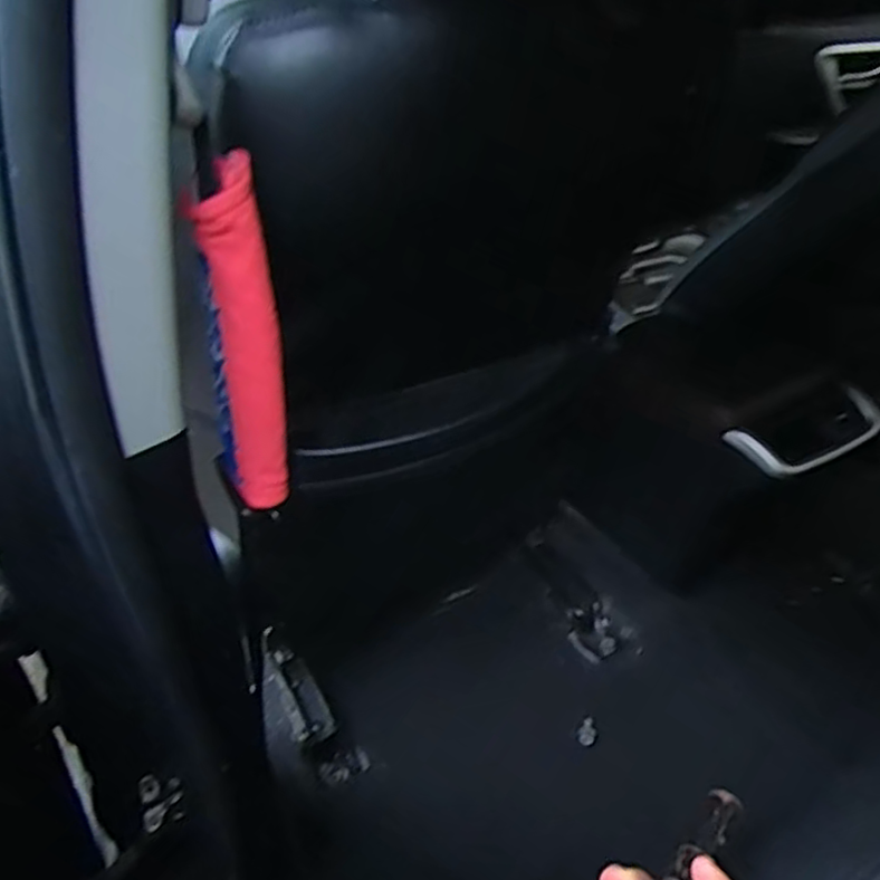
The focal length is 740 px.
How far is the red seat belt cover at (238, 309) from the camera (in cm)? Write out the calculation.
Edges: (215, 161), (272, 509)
Actual size ≈ 21.6 cm
Apparent size = sqrt((272 - 215)^2 + (509 - 161)^2) = 353 px
Depth = focal length * actual size / apparent size = 740 * 21.6 / 353 = 45.3 cm
